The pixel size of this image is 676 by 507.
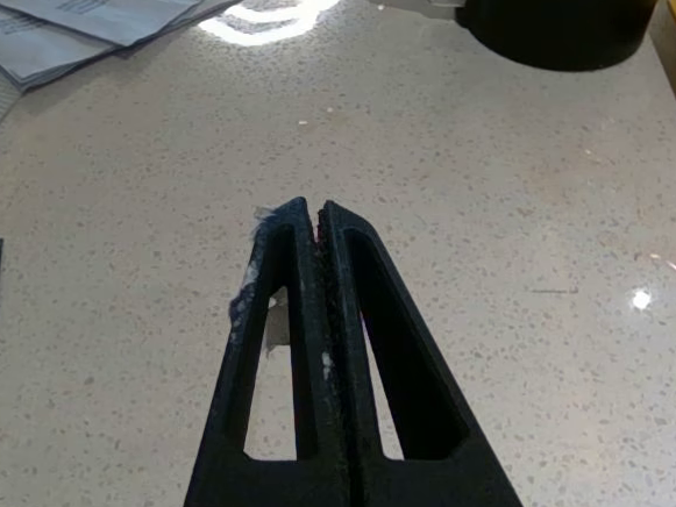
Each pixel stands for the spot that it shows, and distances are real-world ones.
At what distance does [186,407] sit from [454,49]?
345 millimetres

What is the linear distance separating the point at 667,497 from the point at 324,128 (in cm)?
28.9

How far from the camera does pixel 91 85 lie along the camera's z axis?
51.3 centimetres

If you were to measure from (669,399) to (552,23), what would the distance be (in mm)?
272

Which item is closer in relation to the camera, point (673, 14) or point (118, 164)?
point (118, 164)

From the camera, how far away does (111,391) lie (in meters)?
0.368

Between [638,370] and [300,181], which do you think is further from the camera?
[300,181]

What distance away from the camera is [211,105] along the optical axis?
20.14 inches

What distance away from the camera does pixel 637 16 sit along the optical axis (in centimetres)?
54.8

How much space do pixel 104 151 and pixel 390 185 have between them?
0.602ft

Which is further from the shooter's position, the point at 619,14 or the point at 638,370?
the point at 619,14

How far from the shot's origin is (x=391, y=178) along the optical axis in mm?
480

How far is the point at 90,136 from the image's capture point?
480mm

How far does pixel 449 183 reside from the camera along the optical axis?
1.584 ft

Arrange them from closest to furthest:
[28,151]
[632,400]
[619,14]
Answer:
[632,400]
[28,151]
[619,14]

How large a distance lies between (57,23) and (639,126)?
41.8cm

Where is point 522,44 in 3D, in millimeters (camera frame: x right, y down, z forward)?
(128, -148, 557)

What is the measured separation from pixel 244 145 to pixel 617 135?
0.246m

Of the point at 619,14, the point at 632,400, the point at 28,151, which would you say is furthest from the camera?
the point at 619,14

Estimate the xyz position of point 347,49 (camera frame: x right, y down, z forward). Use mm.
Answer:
(4, -151, 564)

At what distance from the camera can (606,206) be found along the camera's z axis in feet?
1.572

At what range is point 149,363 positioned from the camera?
1.244 ft

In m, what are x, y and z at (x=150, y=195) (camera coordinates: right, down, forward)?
(-0.116, -0.035, 0.452)
